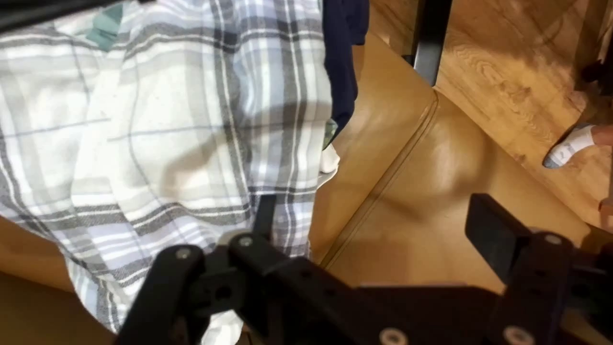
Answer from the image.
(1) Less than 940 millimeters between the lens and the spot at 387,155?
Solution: Yes.
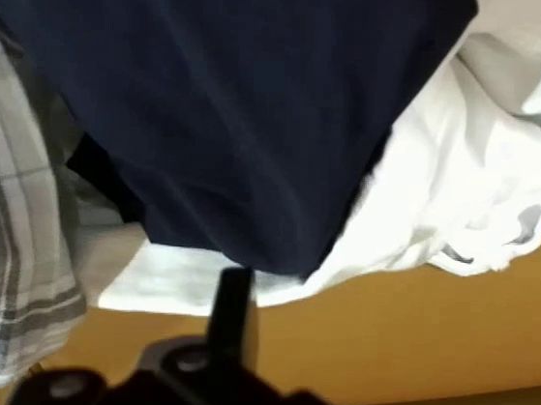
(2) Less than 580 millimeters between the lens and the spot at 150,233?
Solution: Yes.
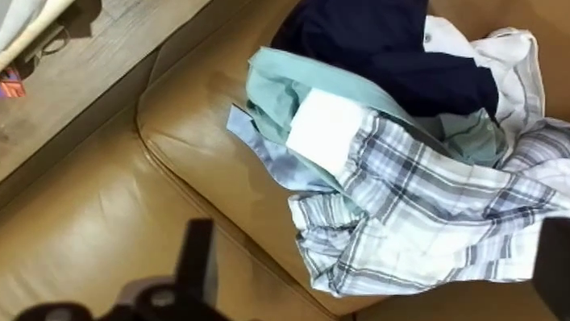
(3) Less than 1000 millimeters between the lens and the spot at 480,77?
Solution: Yes.
